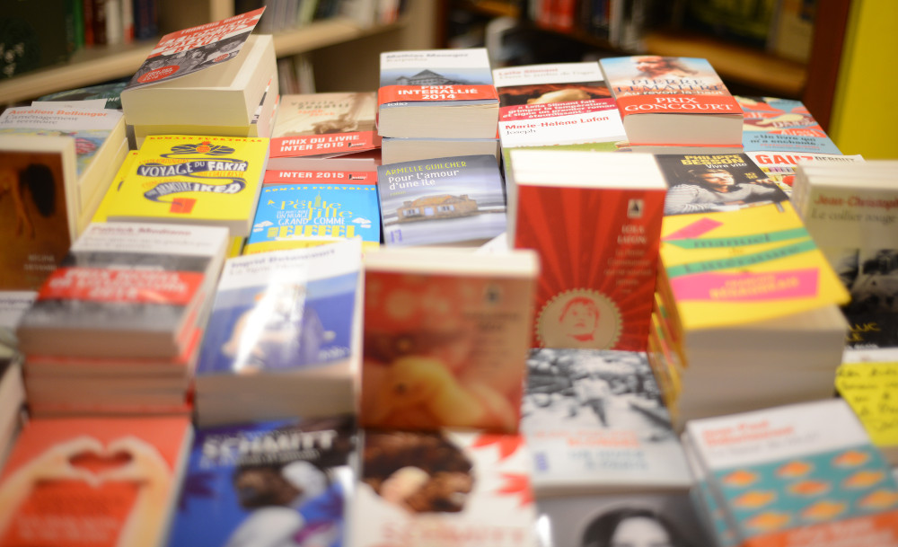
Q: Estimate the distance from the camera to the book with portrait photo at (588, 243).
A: 77.6 cm
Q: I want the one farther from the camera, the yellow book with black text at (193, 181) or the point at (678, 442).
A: the yellow book with black text at (193, 181)
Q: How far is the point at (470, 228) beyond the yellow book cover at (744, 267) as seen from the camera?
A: 12.5 cm
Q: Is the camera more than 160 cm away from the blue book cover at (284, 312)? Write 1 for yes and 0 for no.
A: 0
